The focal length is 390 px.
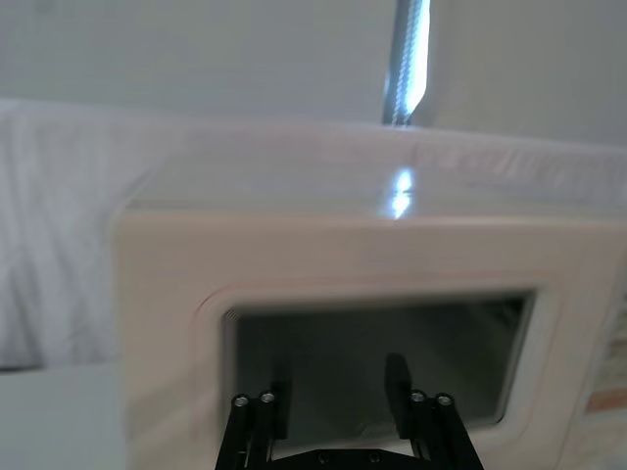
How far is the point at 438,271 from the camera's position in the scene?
0.807ft

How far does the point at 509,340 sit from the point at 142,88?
25.35 inches

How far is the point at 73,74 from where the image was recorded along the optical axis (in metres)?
0.60

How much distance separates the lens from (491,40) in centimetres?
80.5

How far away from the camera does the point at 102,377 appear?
45.1cm

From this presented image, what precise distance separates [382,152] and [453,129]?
0.34m

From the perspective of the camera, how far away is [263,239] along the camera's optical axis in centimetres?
20.4

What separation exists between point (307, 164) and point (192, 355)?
375 millimetres

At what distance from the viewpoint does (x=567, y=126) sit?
912 mm

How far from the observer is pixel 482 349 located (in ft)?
0.96

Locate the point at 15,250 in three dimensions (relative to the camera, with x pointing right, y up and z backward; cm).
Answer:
(-37.2, -1.9, -47.4)

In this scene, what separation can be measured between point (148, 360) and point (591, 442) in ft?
1.32

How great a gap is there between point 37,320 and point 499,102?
0.94m

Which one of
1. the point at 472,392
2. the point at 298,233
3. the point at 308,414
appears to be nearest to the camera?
the point at 298,233

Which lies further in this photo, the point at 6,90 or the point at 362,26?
the point at 362,26

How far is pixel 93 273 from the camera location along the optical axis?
51.0cm

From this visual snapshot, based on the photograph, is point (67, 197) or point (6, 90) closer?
point (67, 197)

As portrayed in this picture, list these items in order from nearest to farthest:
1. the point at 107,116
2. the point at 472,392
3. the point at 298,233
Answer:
the point at 298,233
the point at 472,392
the point at 107,116

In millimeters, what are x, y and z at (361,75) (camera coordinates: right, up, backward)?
(89, 314, -764)

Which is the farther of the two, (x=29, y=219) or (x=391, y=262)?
(x=29, y=219)

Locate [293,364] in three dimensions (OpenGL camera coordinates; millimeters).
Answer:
(-15, -82, -244)

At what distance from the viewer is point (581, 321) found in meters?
0.31

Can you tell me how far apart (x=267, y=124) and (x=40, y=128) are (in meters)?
0.27
